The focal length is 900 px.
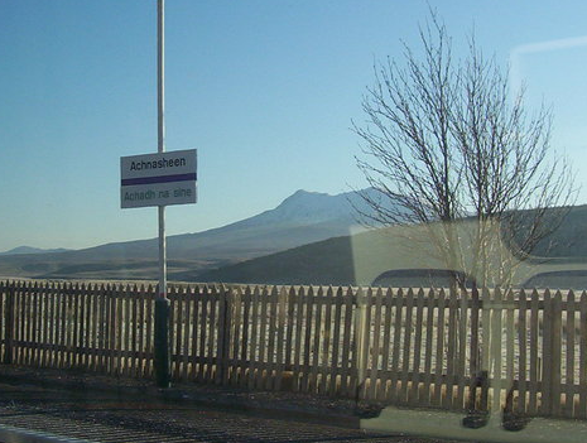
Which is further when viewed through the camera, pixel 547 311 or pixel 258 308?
pixel 258 308

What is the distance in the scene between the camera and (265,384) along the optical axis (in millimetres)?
11591

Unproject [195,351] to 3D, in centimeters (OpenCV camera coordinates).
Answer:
(-134, 177, 1223)

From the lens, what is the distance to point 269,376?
1157 centimetres

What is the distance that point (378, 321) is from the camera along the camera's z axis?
10.8m

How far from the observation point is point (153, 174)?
40.2 ft

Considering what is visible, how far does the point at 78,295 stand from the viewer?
45.1 ft

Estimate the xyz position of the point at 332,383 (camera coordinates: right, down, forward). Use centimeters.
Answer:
(47, 197, 1104)

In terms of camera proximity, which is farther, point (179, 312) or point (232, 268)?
point (232, 268)

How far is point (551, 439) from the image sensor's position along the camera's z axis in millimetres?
8642

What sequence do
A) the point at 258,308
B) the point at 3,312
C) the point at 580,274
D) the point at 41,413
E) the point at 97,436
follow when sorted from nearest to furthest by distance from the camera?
the point at 97,436 → the point at 41,413 → the point at 258,308 → the point at 3,312 → the point at 580,274

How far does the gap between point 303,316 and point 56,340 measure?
14.9ft

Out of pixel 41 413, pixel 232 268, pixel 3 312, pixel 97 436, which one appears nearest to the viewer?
pixel 97 436

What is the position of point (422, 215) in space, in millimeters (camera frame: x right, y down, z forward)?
(1857, -93, 13122)

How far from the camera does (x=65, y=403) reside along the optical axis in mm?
10385

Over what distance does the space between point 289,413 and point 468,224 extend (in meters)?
4.54

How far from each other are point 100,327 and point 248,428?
5.14 metres

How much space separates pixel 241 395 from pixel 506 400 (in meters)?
3.22

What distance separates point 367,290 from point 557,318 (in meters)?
2.39

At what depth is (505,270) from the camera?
43.0 ft

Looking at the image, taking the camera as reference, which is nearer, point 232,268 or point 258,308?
point 258,308

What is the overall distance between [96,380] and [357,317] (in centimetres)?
403

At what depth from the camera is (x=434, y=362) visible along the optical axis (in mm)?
10698
